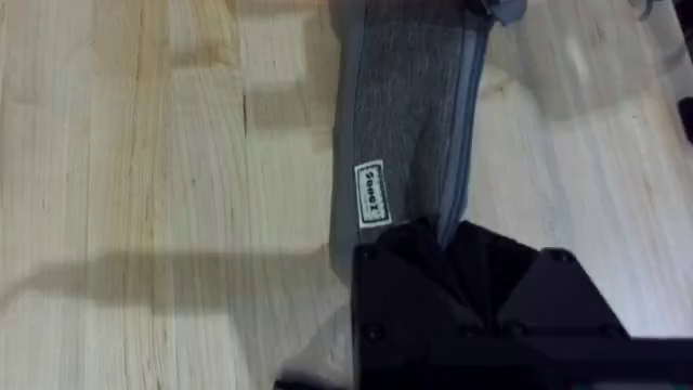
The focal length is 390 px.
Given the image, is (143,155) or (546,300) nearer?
(546,300)

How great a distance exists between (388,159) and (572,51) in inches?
10.16

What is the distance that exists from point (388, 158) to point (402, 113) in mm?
26

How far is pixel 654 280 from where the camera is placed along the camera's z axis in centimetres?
32.3

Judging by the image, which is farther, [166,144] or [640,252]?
[640,252]

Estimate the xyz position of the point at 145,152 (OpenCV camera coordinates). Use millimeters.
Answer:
(-121, -29, 242)

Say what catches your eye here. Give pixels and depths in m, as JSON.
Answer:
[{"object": "bag", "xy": [412, 108], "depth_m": 0.217}]

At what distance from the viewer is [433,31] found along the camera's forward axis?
215 millimetres

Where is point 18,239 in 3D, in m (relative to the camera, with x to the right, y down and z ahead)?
(-0.176, 0.022, 0.214)

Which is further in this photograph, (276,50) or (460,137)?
(276,50)

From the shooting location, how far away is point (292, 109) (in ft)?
0.899

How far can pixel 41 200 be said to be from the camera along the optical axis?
22.1 cm

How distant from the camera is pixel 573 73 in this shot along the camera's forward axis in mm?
355

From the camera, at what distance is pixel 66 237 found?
0.220m

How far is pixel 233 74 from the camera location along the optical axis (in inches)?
10.57

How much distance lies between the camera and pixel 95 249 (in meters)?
0.222

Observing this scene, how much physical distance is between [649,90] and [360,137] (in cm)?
32.2

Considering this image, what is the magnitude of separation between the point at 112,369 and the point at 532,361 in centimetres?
21.5
